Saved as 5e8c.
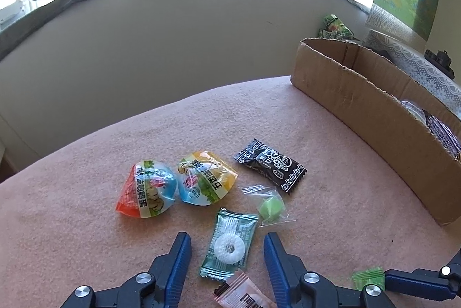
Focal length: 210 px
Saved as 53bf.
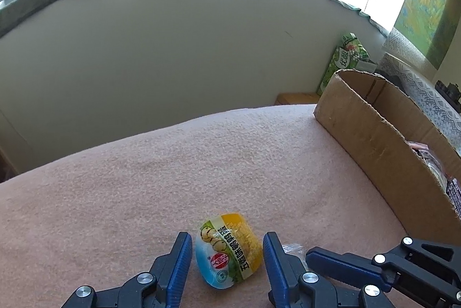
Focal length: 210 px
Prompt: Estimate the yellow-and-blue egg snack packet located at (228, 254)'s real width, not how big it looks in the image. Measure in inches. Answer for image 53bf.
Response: The yellow-and-blue egg snack packet located at (228, 254) is roughly 1.4 inches across.

